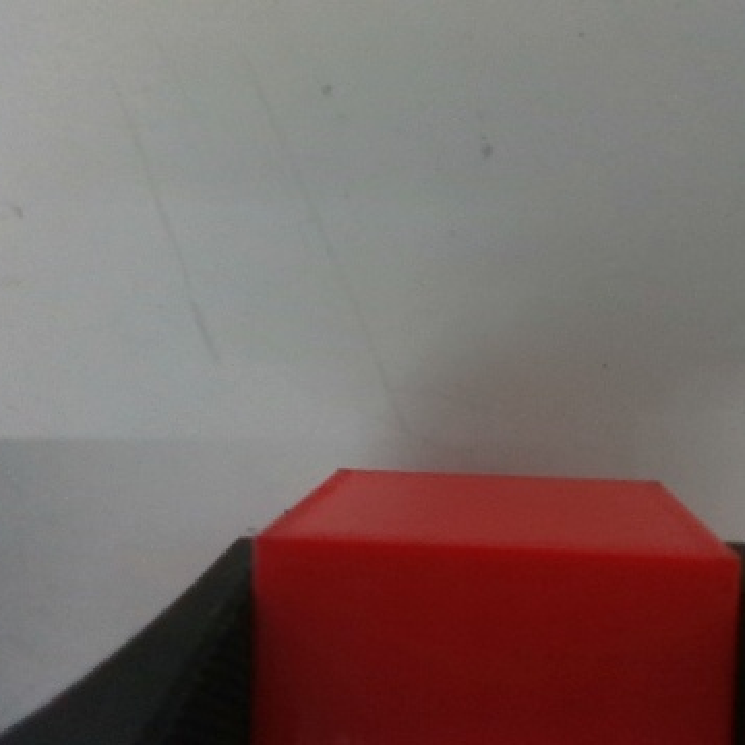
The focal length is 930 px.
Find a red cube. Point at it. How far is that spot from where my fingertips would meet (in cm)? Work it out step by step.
Where the fingertips would meet: at (485, 619), depth ≈ 11.9 cm
Red cube: at (495, 609), depth ≈ 10.5 cm
Ahead = object depth - fingertip depth = 10.5 - 11.9 = -1.4 cm
Right of the fingertips ≈ 0.0 cm
Down from the fingertips ≈ -0.5 cm
Distance = √(ahead² + right² + down²) = √((-1.4)² + 0.0² + (-0.5)²) = 1.5 cm
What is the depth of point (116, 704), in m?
0.08
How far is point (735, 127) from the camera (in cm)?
15.7
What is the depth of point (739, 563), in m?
0.11
